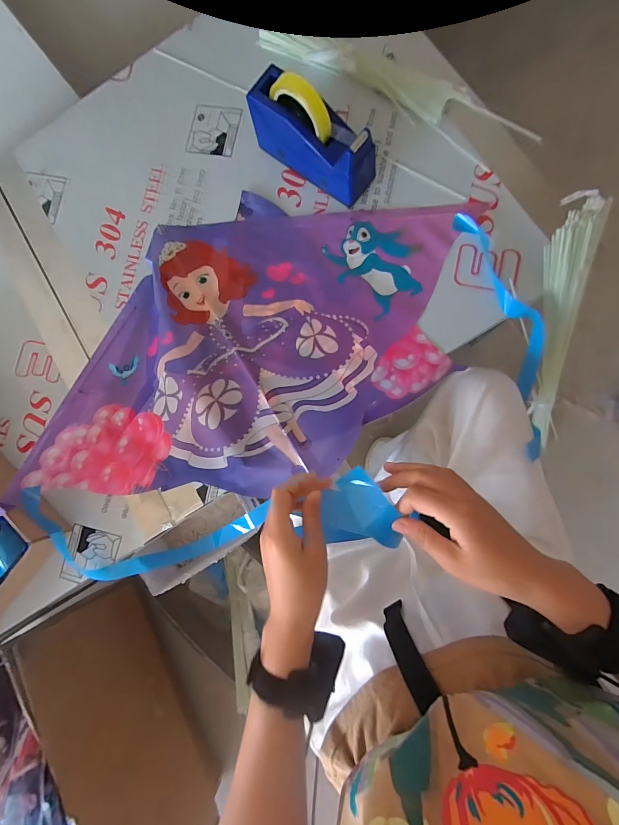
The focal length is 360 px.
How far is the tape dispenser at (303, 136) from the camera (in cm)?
55.3
